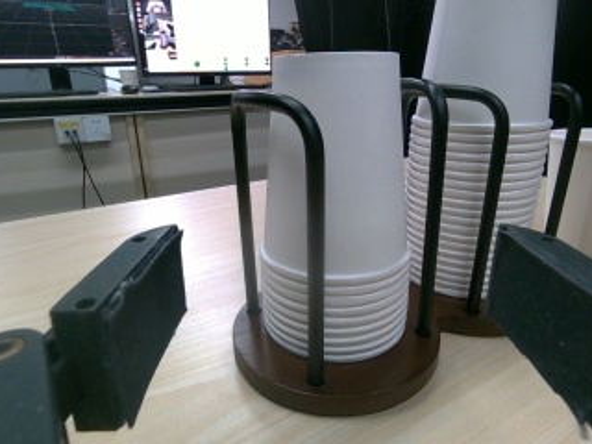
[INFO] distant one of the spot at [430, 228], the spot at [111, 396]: spot at [430, 228]
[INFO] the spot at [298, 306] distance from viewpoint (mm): 181
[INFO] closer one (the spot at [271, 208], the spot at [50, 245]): spot at [271, 208]
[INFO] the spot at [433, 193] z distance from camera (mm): 178
